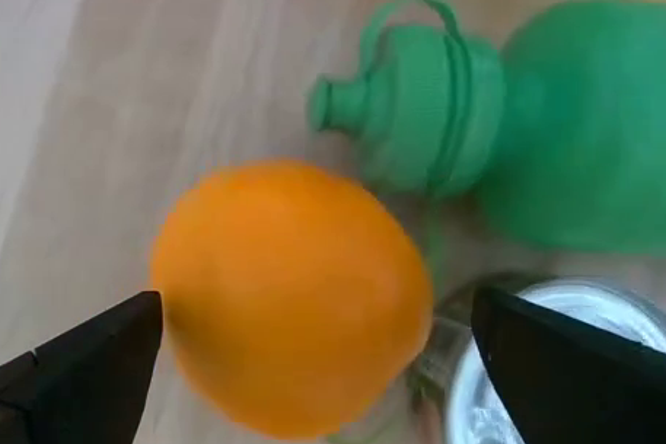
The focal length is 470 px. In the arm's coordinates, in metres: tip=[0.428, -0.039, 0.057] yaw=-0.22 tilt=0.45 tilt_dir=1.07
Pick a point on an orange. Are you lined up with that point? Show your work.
Orange: at (292, 299)
Spot straight below the gripper: (317, 305)
Error right in the picture ≈ -0.007 m
Error up in the picture ≈ 0.002 m
Picture right, in the arm's axes = (cos(yaw), sin(yaw)) = (cos(-0.22), sin(-0.22)) = (0.976, -0.218)
Picture up, in the arm's axes = (-sin(yaw), cos(yaw)) = (0.218, 0.976)
Move = error right * picture right + error up * picture up = -0.007 * (0.976, -0.218) + 0.002 * (0.218, 0.976) = (-0.006, 0.003) m
Goal = tip + move = (0.428, -0.039) + (-0.006, 0.003) = (0.422, -0.036) m
Length of the move = sqrt((-0.006)^2 + 0.003^2) = 0.007 m
Lined up (within 0.02 m)? 0.007 < 0.02, so yes
